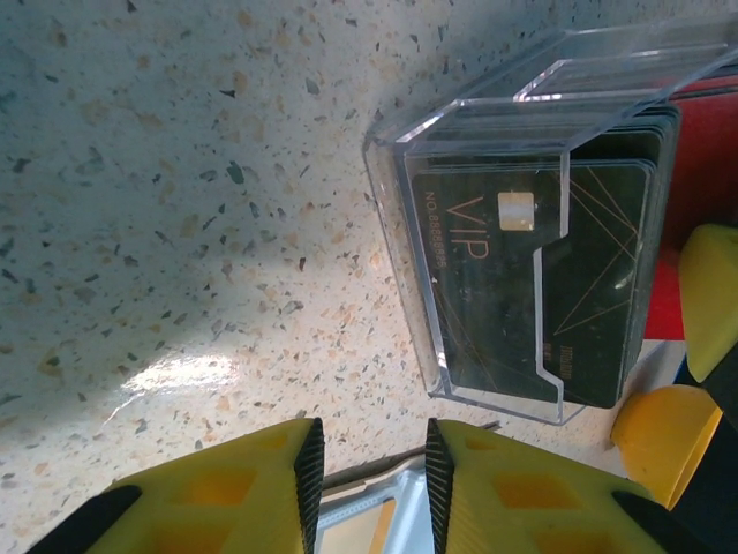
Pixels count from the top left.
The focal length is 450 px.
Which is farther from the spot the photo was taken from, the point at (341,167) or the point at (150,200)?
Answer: The point at (341,167)
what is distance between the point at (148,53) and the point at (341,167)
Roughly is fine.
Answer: 5 centimetres
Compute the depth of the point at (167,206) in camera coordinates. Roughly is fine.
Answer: 9 centimetres
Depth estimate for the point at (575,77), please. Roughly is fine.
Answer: 12 centimetres
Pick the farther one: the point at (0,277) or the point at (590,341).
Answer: The point at (590,341)
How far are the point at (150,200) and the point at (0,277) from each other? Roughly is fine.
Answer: 3 centimetres
